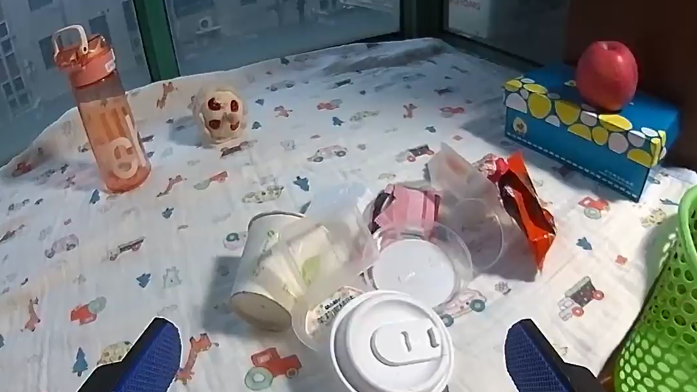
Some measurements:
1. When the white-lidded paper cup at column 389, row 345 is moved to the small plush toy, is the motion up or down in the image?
up
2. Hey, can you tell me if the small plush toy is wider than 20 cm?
No.
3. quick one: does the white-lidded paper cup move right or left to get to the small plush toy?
left
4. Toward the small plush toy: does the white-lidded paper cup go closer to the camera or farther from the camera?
farther
